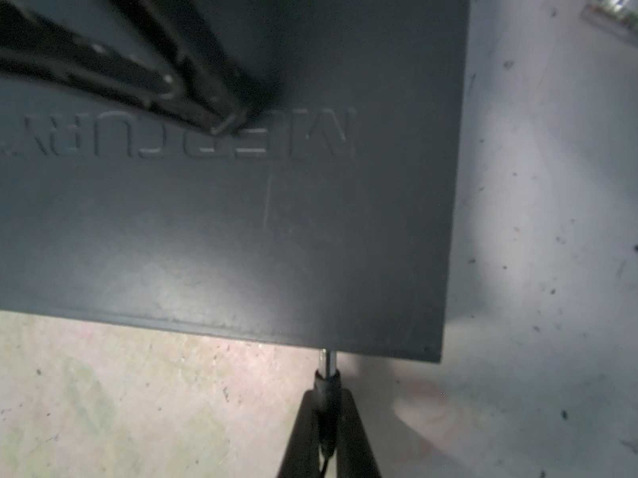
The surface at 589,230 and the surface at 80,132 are 16.1 centimeters apart.
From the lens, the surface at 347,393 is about 8.8 centimeters away.
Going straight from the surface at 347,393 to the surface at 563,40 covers 12.2 centimeters.
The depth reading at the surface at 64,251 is 8.8 centimeters.
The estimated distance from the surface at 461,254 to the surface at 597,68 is 6.3 centimeters.
